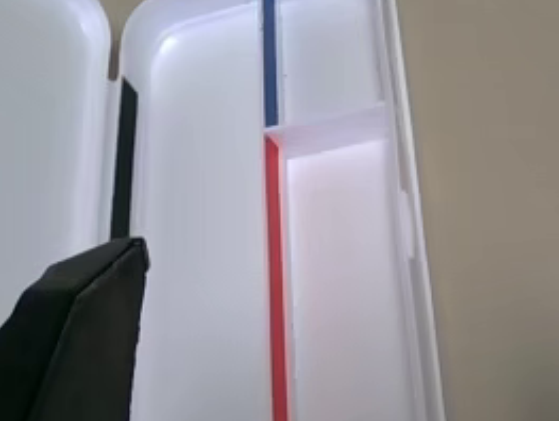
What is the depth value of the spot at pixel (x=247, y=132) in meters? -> 0.253 meters.
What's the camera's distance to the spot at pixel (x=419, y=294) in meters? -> 0.214 meters.
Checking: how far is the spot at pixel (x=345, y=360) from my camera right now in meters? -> 0.212 meters.
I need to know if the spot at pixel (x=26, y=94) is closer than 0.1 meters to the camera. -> No.
